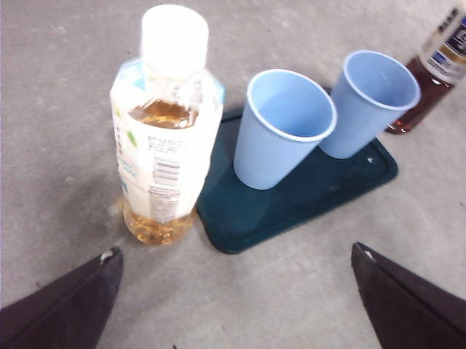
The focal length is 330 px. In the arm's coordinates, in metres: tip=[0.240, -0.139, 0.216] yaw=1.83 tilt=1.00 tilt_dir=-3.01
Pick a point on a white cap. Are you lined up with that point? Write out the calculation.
White cap: at (175, 30)
Where the gripper would land if lowered vertically: (195, 345)
Gap right in the image ~ -0.036 m
Gap up in the image ~ 0.095 m
Image right, in the arm's axes = (cos(yaw), sin(yaw)) = (cos(1.83), sin(1.83)) = (-0.256, 0.967)
Image up, in the arm's axes = (-sin(yaw), cos(yaw)) = (-0.967, -0.256)
Move = gap right * image right + gap up * image up = -0.036 * (-0.256, 0.967) + 0.095 * (-0.967, -0.256) = (-0.083, -0.059) m
New position = tip + move = (0.240, -0.139) + (-0.083, -0.059) = (0.157, -0.198) m
Distance to move = sqrt((-0.083)**2 + (-0.059)**2) = 0.102 m
Lined up (within 0.02 m)? 0.102 >= 0.02, so no
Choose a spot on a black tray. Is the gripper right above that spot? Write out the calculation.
Black tray: at (242, 216)
Where the gripper would land if lowered vertically: (195, 345)
Gap right in the image ~ 0.039 m
Gap up in the image ~ 0.119 m
Image right, in the arm's axes = (cos(yaw), sin(yaw)) = (cos(1.83), sin(1.83)) = (-0.256, 0.967)
Image up, in the arm's axes = (-sin(yaw), cos(yaw)) = (-0.967, -0.256)
Move = gap right * image right + gap up * image up = 0.039 * (-0.256, 0.967) + 0.119 * (-0.967, -0.256) = (-0.125, 0.007) m
New position = tip + move = (0.240, -0.139) + (-0.125, 0.007) = (0.115, -0.132) m
Distance to move = sqrt((-0.125)**2 + 0.007**2) = 0.125 m
Lined up (within 0.02 m)? 0.125 >= 0.02, so no
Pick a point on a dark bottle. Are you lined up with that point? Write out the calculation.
Dark bottle: at (439, 65)
Where the gripper would land if lowered vertically: (195, 345)
Gap right in the image ~ 0.242 m
Gap up in the image ~ 0.267 m
Image right, in the arm's axes = (cos(yaw), sin(yaw)) = (cos(1.83), sin(1.83)) = (-0.256, 0.967)
Image up, in the arm's axes = (-sin(yaw), cos(yaw)) = (-0.967, -0.256)
Move = gap right * image right + gap up * image up = 0.242 * (-0.256, 0.967) + 0.267 * (-0.967, -0.256) = (-0.320, 0.166) m
New position = tip + move = (0.240, -0.139) + (-0.320, 0.166) = (-0.080, 0.027) m
Distance to move = sqrt((-0.320)**2 + 0.166**2) = 0.360 m
Lined up (within 0.02 m)? 0.360 >= 0.02, so no
